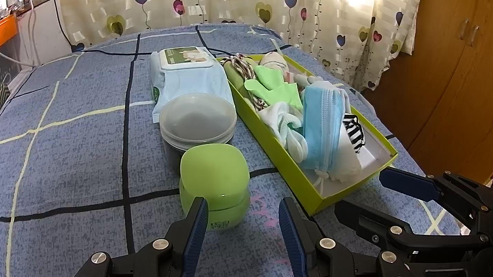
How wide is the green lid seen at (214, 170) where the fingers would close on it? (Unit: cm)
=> About 4.7 centimeters.
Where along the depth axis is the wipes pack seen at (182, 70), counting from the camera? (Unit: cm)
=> Approximately 22.6 centimeters.
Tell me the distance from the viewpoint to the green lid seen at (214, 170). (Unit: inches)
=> It's 5.7 inches away.
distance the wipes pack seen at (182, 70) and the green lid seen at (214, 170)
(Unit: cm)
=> It comes to 14.1 centimeters.
